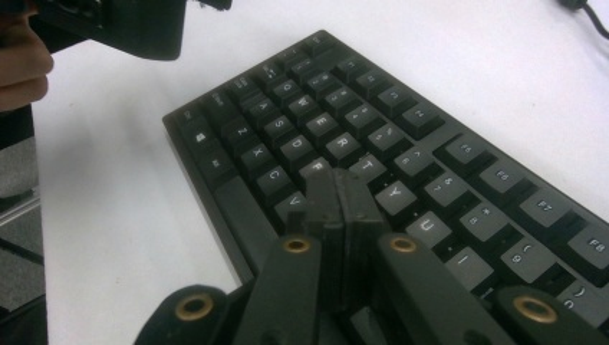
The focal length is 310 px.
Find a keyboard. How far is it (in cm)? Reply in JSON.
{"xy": [313, 112], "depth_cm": 17.3}
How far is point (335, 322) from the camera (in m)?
0.100
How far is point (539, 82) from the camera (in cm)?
18.7
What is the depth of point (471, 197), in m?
0.129
